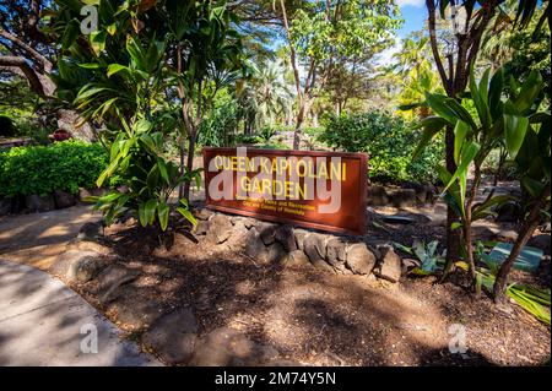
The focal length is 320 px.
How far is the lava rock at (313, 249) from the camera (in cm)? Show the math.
Edges: (312, 233), (316, 265)
True size ≈ 33.7 cm
Apparent size = √((316 - 312)² + (265 - 233)²) = 32 px
Distance from the camera = focal length · true size / apparent size = 320 · 33.7 / 32 = 337.0 cm
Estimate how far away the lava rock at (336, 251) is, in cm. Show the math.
Edges: (336, 237), (336, 268)
True size ≈ 30.2 cm
Apparent size = 268 - 237 = 31 px
Distance from the camera = focal length · true size / apparent size = 320 · 30.2 / 31 = 311.7 cm
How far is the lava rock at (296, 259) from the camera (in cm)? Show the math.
Edges: (283, 260), (308, 258)
True size ≈ 26.4 cm
Apparent size = √((308 - 283)² + (260 - 258)²) = 25 px
Distance from the camera = focal length · true size / apparent size = 320 · 26.4 / 25 = 337.9 cm
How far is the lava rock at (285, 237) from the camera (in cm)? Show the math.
Edges: (287, 226), (287, 251)
True size ≈ 28.2 cm
Apparent size = 251 - 226 = 25 px
Distance from the camera = focal length · true size / apparent size = 320 · 28.2 / 25 = 361.0 cm
